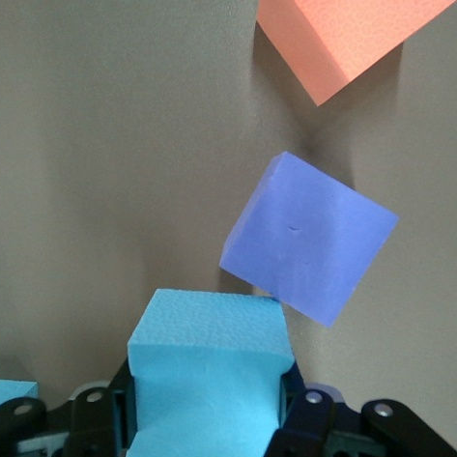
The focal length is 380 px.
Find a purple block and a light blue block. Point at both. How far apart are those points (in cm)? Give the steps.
Purple block: pixel (306, 236), depth ~ 16.9 cm
Light blue block: pixel (210, 353), depth ~ 12.9 cm
Offset across the image ~ 5.7 cm
Depth offset = 16.9 - 12.9 = 4.0 cm
Distance = sqrt(offset across the image**2 + depth offset**2) = sqrt(5.7**2 + 4.0**2) = 7.0 cm
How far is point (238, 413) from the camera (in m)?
0.134
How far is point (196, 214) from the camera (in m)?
0.227
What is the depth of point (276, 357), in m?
0.130
